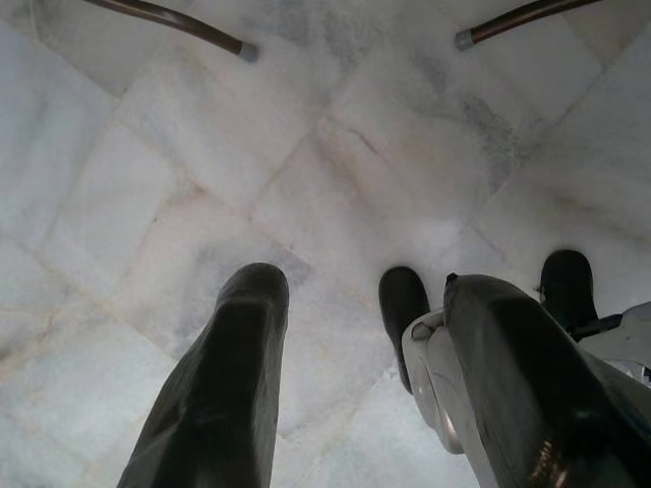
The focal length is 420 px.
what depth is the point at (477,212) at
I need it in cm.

64.0 centimetres.

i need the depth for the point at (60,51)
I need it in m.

0.684 metres.

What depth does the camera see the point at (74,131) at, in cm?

68.3 centimetres.

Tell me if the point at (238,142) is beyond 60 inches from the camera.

No.

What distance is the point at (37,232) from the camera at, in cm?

69.0 centimetres.

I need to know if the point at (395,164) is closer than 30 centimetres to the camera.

No.

